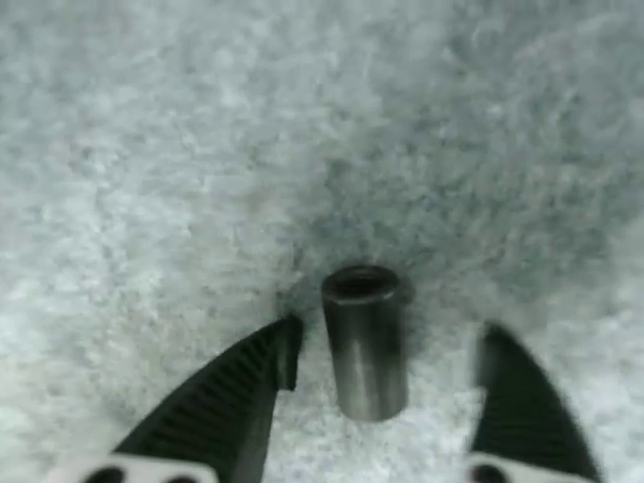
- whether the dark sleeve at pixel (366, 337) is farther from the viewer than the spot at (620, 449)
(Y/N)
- N.
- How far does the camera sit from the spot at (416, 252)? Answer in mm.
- 97 mm.
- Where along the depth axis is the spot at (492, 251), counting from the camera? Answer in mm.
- 97 mm.
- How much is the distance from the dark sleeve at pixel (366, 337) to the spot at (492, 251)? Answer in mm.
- 32 mm.
